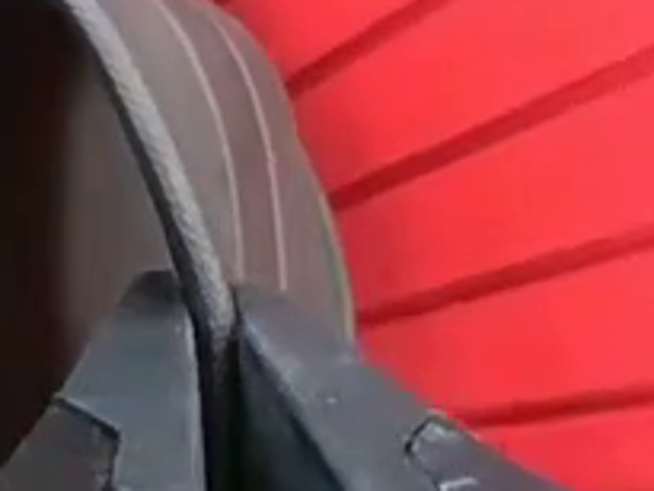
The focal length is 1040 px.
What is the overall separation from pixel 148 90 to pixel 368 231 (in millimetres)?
175

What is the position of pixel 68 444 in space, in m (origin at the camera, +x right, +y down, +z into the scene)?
(-0.017, 0.013, 0.069)

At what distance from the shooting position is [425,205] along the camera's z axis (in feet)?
0.835

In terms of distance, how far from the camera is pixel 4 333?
0.514 feet

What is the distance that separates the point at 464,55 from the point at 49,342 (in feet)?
0.376

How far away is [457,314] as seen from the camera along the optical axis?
261 mm

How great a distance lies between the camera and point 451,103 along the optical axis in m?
0.237

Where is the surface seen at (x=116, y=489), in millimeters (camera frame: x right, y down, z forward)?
(-13, 15, 63)

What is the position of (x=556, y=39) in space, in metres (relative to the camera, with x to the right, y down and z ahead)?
(0.044, -0.041, 0.214)

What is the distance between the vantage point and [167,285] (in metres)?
0.102

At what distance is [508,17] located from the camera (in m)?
0.218

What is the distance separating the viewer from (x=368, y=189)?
10.39 inches

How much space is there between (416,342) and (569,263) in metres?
0.053

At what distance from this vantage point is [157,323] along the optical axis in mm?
91

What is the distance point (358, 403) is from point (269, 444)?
0.011 m

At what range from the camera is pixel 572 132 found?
0.221 m
